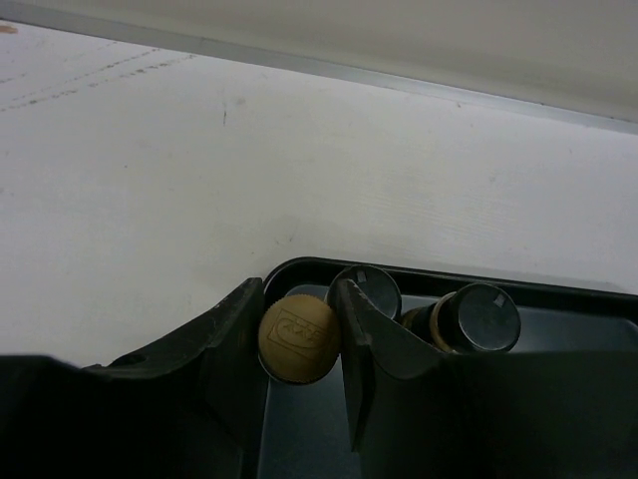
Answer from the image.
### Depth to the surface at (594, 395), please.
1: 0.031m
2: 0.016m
1

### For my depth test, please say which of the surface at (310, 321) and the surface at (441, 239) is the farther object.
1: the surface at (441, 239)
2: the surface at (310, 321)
1

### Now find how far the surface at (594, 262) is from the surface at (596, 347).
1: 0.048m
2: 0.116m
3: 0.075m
3

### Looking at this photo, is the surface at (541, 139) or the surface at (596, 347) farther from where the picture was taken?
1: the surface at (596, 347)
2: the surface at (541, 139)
2

